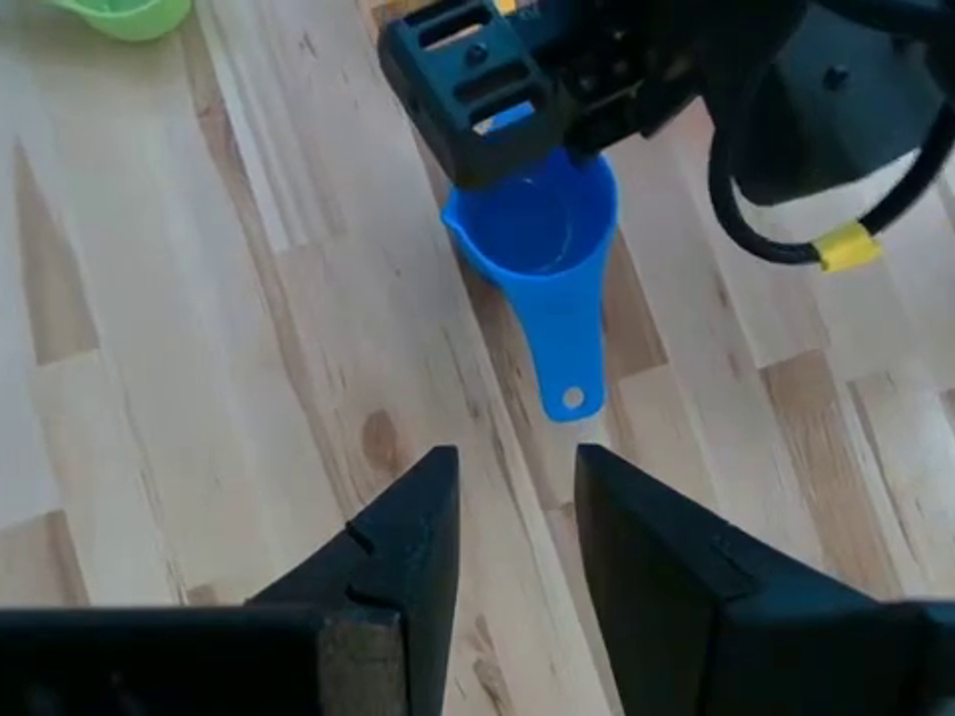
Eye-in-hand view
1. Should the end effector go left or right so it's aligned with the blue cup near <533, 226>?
Right.
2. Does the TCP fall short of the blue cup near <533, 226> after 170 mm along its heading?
Yes.
